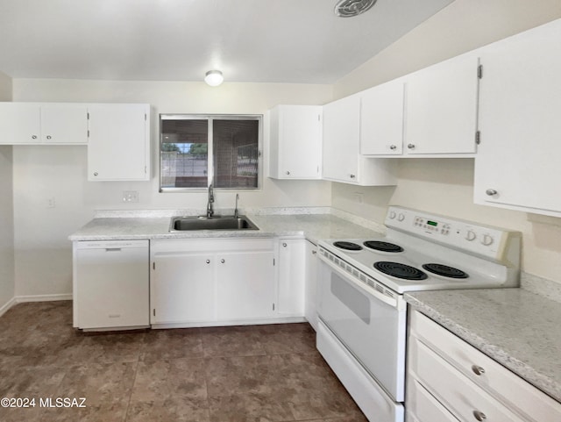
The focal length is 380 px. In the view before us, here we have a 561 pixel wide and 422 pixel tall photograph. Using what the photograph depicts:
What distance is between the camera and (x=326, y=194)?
4227 mm

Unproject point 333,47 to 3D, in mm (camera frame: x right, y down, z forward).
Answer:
(404, -1241, 2902)

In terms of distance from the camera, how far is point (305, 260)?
331cm

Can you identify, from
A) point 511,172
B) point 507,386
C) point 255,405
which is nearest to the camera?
point 507,386

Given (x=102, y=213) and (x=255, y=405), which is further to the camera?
(x=102, y=213)

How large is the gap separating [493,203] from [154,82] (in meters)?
3.31

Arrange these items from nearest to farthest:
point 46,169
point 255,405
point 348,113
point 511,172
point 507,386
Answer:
point 507,386 → point 511,172 → point 255,405 → point 348,113 → point 46,169

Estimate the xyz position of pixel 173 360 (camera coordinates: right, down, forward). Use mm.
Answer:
(-775, 1084, 2775)

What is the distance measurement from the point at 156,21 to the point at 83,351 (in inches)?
94.5

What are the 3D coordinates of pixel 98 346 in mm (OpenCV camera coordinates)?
(-1409, 1053, 2955)

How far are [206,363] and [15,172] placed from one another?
2697mm

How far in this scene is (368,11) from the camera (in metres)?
2.26

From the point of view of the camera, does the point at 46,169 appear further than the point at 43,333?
Yes

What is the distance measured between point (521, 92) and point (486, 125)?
203 mm

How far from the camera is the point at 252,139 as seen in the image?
406 cm

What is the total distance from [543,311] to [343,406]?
1.25 metres

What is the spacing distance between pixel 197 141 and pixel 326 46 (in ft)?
5.56

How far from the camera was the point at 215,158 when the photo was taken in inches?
157

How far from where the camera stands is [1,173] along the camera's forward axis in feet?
11.4

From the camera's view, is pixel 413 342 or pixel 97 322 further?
pixel 97 322

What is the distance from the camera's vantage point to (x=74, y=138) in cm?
336

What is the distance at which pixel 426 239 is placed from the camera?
91.6 inches

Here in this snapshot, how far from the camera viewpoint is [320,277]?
2.79 m
